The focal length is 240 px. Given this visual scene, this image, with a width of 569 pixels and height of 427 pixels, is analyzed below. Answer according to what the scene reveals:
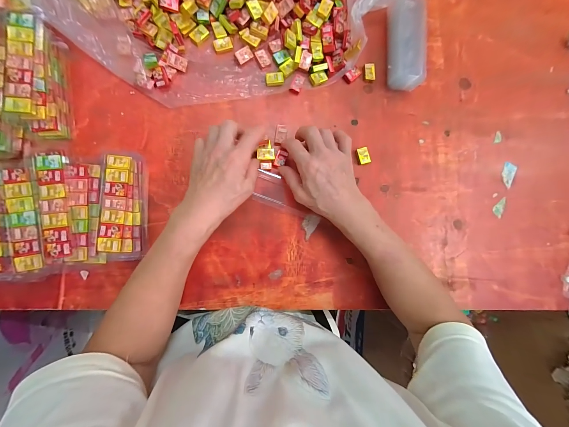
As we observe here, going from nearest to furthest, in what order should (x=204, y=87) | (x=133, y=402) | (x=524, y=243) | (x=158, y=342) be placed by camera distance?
(x=133, y=402) → (x=158, y=342) → (x=204, y=87) → (x=524, y=243)

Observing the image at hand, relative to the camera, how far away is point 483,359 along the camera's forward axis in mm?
263

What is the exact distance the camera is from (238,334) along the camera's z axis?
274mm

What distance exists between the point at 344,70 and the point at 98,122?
0.366m

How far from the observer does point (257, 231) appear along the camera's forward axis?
362mm

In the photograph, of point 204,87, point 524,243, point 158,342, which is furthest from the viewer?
point 524,243

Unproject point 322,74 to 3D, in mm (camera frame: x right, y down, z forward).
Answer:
(59, -215, 378)

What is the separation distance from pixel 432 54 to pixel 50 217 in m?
0.609

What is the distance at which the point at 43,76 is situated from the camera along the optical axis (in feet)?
0.990

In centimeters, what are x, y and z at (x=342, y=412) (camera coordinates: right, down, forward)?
(5.1, 17.4, 21.4)

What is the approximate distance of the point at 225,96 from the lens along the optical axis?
1.192 ft

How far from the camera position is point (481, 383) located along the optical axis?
236 mm

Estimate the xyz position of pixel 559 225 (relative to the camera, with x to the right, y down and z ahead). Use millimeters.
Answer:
(495, 21, 441)

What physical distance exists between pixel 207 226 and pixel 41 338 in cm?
48.9

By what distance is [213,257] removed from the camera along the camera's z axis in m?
0.351

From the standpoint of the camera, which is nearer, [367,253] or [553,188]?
[367,253]

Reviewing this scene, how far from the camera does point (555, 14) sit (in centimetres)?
46.3

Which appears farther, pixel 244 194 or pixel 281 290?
pixel 281 290

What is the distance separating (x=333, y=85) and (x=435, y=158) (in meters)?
0.209

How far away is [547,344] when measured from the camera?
0.600 metres

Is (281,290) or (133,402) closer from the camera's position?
(133,402)

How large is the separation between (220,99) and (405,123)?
0.983 ft

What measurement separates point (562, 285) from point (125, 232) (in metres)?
0.699
